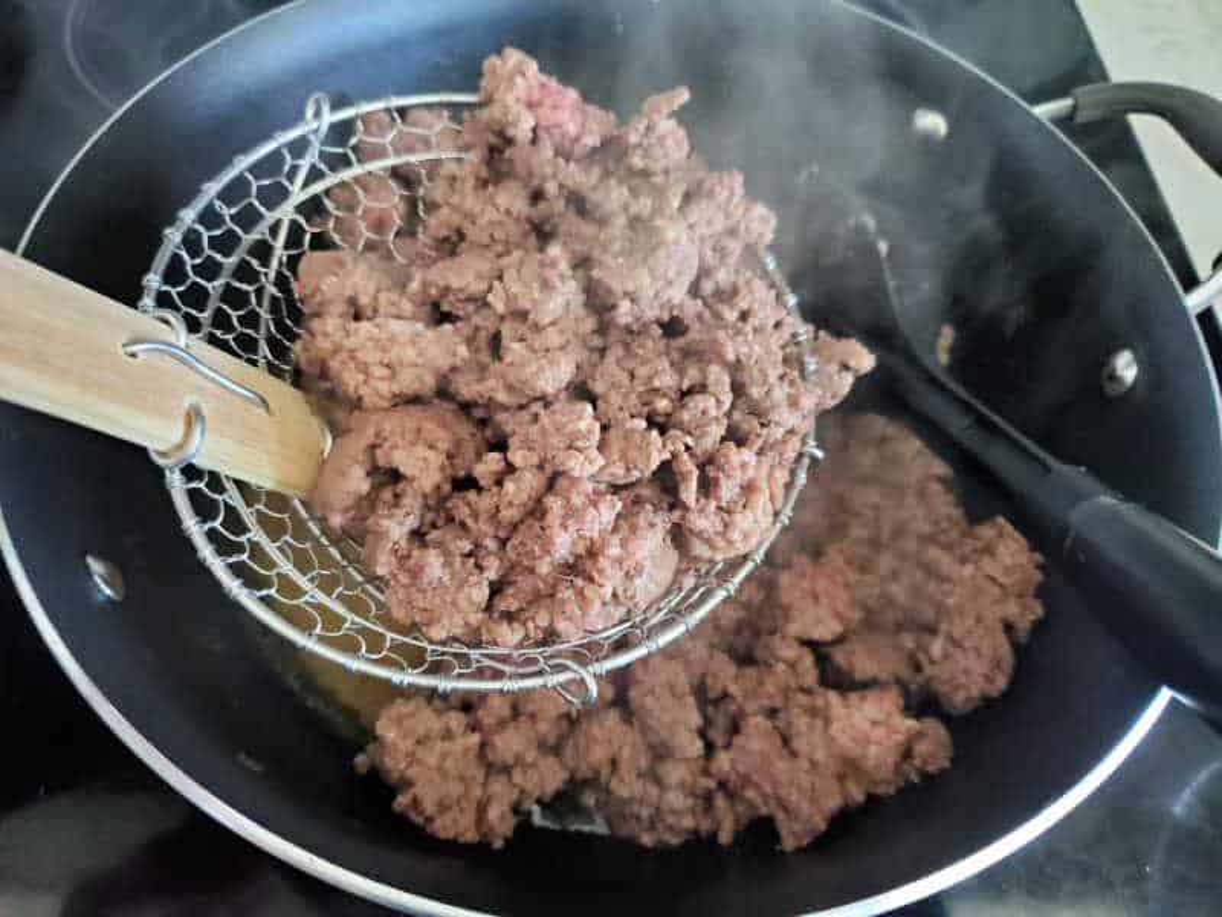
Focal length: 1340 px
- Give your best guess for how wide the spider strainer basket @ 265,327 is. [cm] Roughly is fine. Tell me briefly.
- 15 centimetres, roughly.
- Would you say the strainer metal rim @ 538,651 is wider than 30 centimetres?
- No
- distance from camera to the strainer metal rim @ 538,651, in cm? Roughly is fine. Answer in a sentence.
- It's 28 centimetres away.
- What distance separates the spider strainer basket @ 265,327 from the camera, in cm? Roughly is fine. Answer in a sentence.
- That's 33 centimetres.
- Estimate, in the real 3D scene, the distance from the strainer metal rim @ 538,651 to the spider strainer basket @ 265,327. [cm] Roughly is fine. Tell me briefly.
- Somewhere around 11 centimetres.
